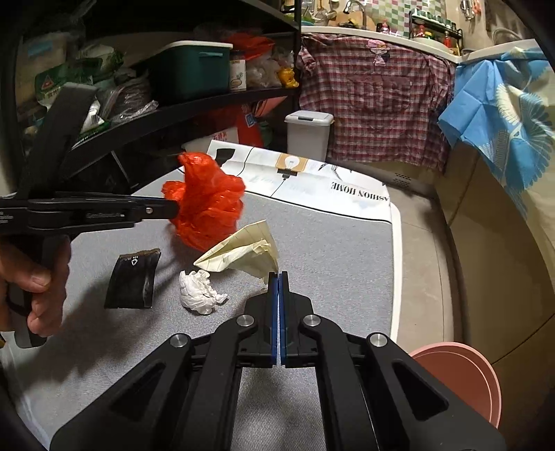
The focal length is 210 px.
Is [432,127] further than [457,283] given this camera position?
Yes

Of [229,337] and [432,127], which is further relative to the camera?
[432,127]

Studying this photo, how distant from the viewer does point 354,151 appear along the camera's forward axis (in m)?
1.00

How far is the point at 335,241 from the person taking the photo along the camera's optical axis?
271mm

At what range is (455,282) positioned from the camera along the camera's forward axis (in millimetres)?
557

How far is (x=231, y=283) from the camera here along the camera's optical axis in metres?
0.22

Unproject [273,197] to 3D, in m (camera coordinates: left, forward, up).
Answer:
(0.006, 0.358, 0.051)

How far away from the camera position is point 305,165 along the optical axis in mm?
405

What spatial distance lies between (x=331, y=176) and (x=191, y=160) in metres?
0.28

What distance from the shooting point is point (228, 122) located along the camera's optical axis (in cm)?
68.9

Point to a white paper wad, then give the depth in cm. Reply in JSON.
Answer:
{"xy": [201, 293], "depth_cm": 18.9}

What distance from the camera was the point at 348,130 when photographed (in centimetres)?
95.4

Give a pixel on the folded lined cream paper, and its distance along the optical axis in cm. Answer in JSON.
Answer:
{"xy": [242, 252], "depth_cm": 11.6}

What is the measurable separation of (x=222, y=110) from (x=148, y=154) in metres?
0.30

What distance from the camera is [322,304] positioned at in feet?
0.65

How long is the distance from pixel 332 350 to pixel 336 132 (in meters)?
1.10

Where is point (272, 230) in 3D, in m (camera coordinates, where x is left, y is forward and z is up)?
(0.007, 0.293, -0.004)

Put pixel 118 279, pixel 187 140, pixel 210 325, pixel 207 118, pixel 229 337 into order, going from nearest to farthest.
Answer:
1. pixel 229 337
2. pixel 210 325
3. pixel 118 279
4. pixel 187 140
5. pixel 207 118

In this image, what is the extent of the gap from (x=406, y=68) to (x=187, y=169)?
3.517ft
